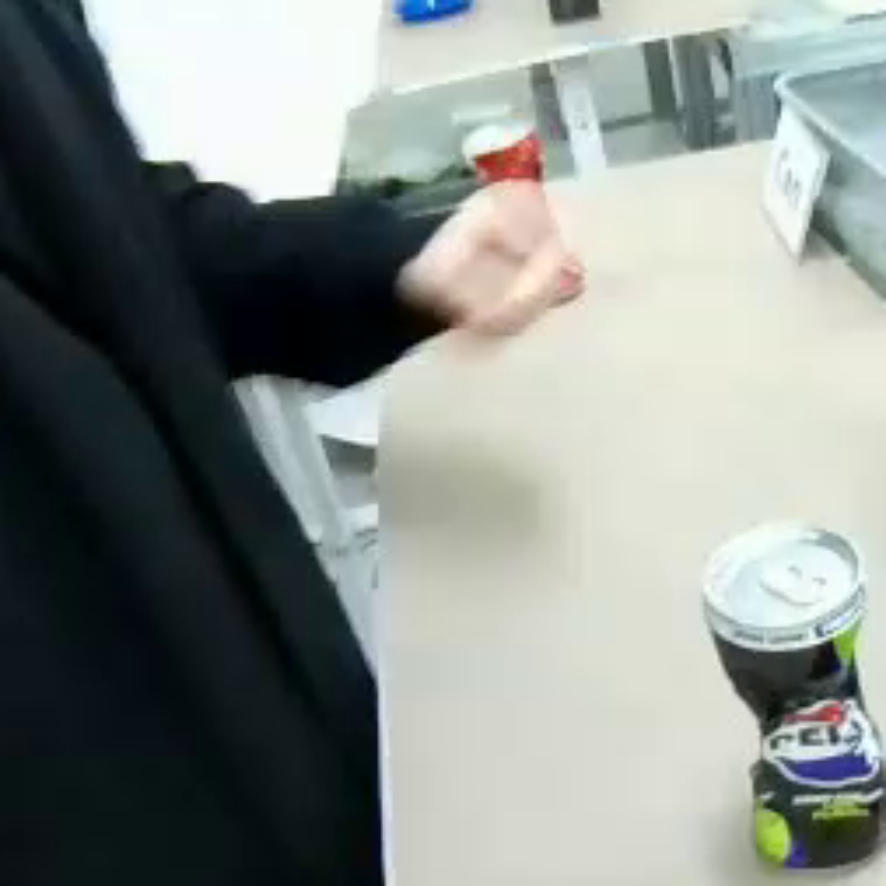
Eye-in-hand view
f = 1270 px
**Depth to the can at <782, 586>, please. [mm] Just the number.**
412

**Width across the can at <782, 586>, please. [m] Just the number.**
0.051

